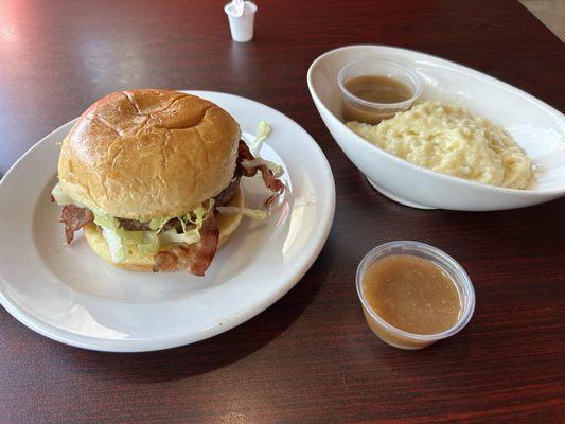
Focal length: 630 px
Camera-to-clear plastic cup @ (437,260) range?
Around 0.365 m.
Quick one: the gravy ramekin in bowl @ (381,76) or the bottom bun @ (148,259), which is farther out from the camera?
The farther one is the gravy ramekin in bowl.
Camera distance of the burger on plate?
Estimated at 0.357 m.
